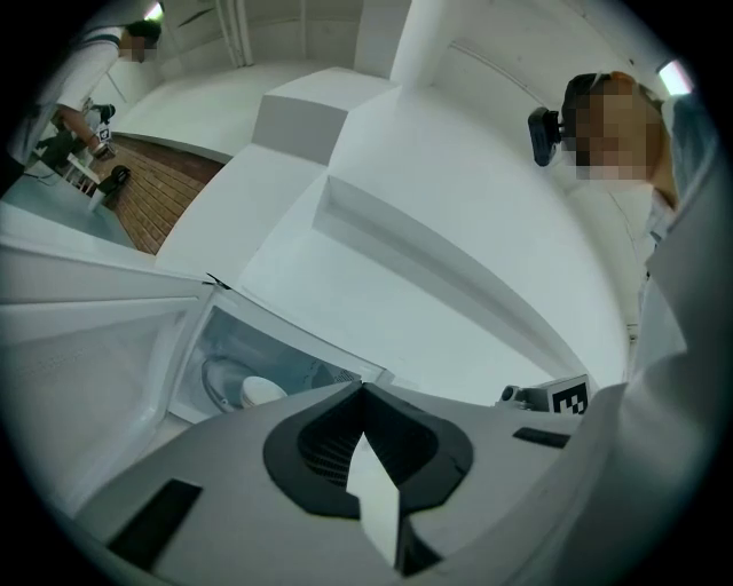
| viewer distance to the bowl at (261, 393) | 25.2cm |
| pixel (502, 342) z distance from camera | 69.9cm |
| front-most of pixel (458, 151), pixel (221, 223) | Pixel (221, 223) |
| pixel (506, 268) distance from viewpoint | 58.2cm |
| pixel (473, 239) distance to camera | 57.5cm |
